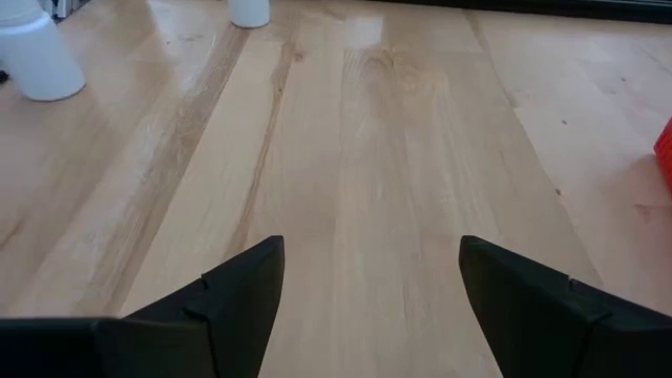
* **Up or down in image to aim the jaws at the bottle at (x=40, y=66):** Up.
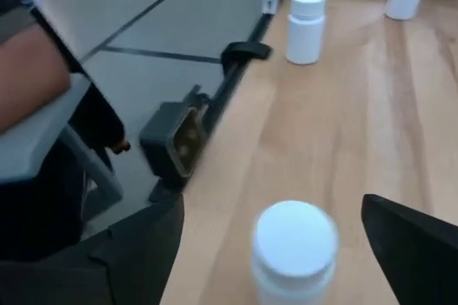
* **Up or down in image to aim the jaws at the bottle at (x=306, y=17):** Up.
